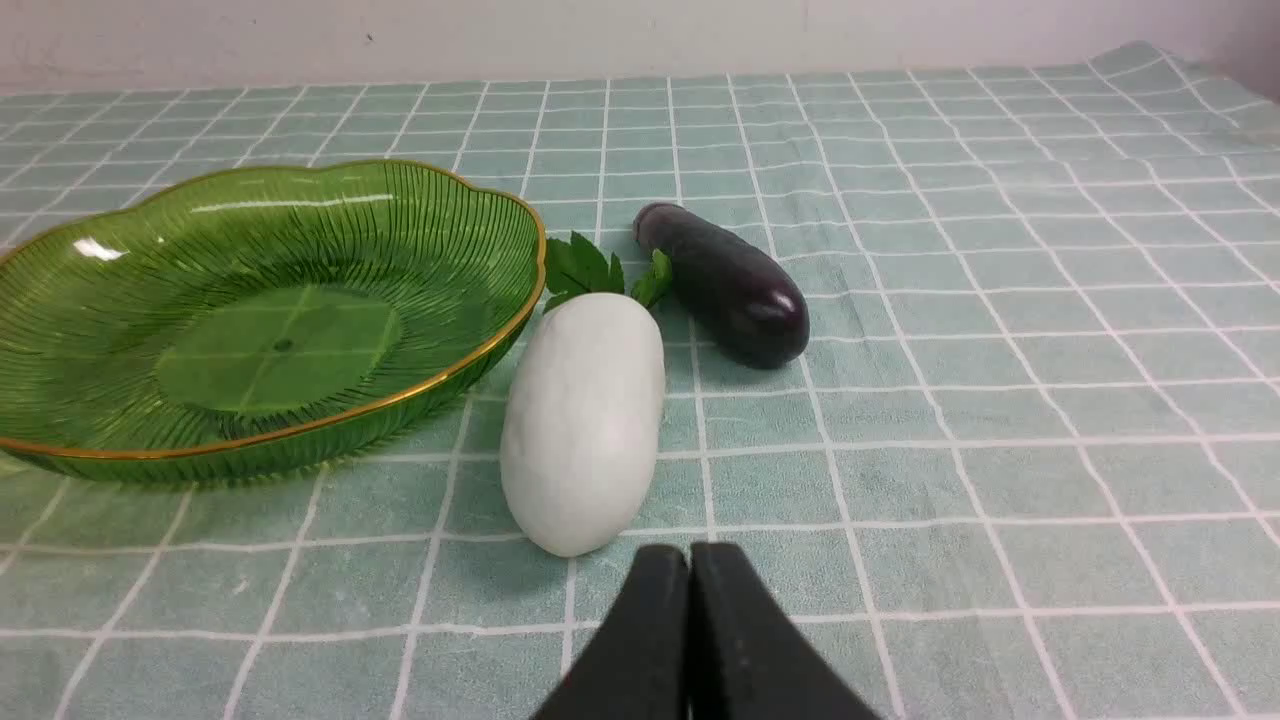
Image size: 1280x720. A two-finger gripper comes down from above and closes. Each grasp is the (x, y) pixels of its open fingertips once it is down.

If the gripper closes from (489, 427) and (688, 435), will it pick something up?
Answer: Yes

